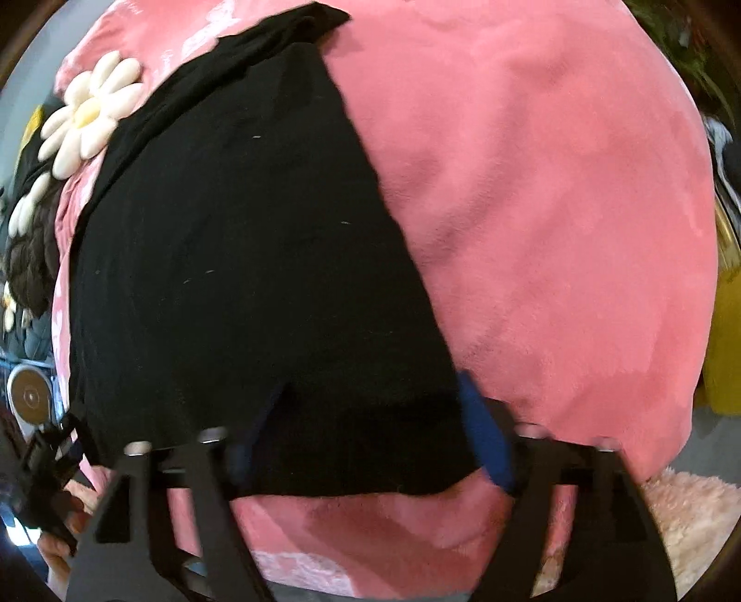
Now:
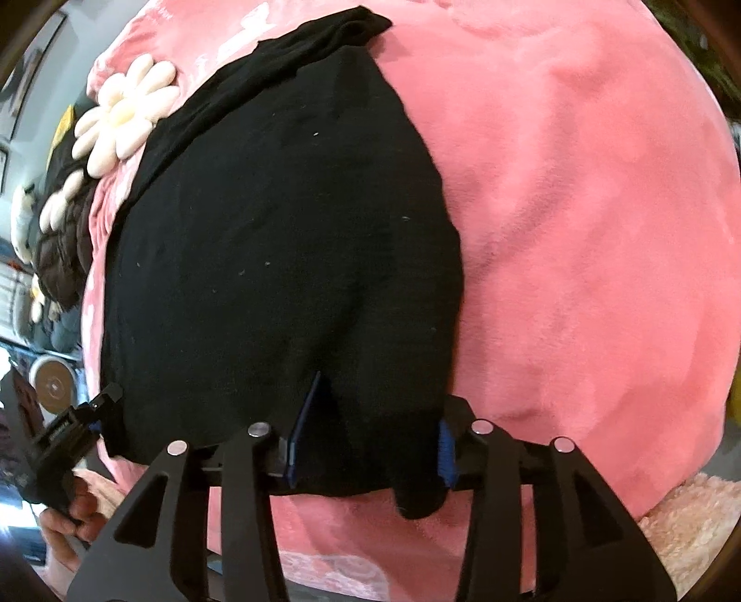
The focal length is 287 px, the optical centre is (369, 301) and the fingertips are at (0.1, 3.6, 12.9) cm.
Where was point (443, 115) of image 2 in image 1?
[386, 112]
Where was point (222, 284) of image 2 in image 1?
[171, 292]
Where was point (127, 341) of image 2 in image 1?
[90, 350]
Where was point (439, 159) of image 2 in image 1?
[376, 158]
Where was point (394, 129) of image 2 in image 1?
[332, 129]
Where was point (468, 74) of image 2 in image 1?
[416, 66]
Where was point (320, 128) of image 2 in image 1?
[260, 130]
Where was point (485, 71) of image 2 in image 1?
[436, 65]
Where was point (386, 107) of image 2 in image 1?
[327, 107]
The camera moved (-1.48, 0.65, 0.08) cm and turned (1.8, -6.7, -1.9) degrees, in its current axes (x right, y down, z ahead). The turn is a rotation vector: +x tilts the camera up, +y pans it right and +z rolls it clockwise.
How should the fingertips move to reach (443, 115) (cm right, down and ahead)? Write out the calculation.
Match in image 1: (386, 112)
Lens distortion: too large to triangulate
Depth ≈ 14.7 cm
Right of the camera ≈ 4.6 cm
Down from the camera ≈ -11.6 cm
From the fingertips = (right, down, depth) - fingertips = (4.6, -11.6, 14.7) - (0.1, 3.6, 12.9) = (4.5, -15.2, 1.8) cm
Would closing now pinch that exact spot? no
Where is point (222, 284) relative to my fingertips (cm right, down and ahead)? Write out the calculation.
Match in image 1: (171, 292)
Lens distortion: large, but it has little effect on this depth
Corrected for the turn = (171, 292) rotated by (-1.8, 6.7, 1.9) degrees = (217, 296)
Parallax in y = 296 - 284 = 12 px
Pixels from centre = 296 - 301 = -5 px
Depth = (focal length * move down - pixels from centre * move ahead) / parallax = (287 * 0.65 - (-5) * 0.08) / 12 = (186.55 - (-0.4)) / 12 = 186.95 / 12 = 15.6 cm
Right of the camera ≈ -8.8 cm
Down from the camera ≈ -1.1 cm
From the fingertips = (right, down, depth) - fingertips = (-8.8, -1.1, 15.6) - (0.1, 3.6, 12.9) = (-8.9, -4.7, 2.7) cm
Would closing now pinch that exact spot? no
